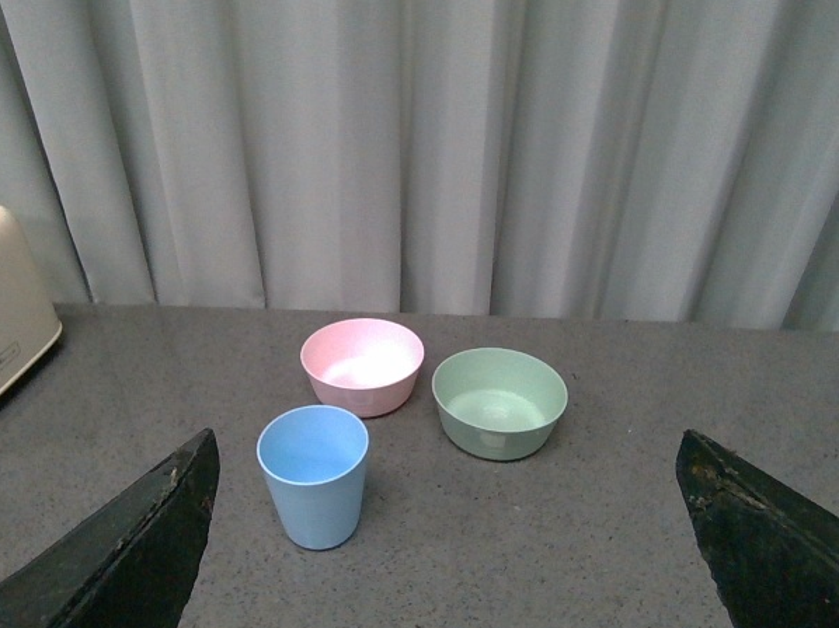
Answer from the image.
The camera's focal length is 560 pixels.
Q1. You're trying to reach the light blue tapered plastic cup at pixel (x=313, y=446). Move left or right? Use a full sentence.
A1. To grasp the light blue tapered plastic cup at pixel (x=313, y=446), the jaws have to slide left.

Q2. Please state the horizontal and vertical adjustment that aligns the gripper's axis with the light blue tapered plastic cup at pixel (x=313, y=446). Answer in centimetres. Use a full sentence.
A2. The sideways and vertical offset from the gripper's axis to the light blue tapered plastic cup at pixel (x=313, y=446) is 6.8 cm left and 22.9 cm down.

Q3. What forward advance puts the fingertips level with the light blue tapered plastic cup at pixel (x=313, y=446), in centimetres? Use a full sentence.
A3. Depth-wise, along the approach, the light blue tapered plastic cup at pixel (x=313, y=446) lies in front of the fingers by 24.6 cm.

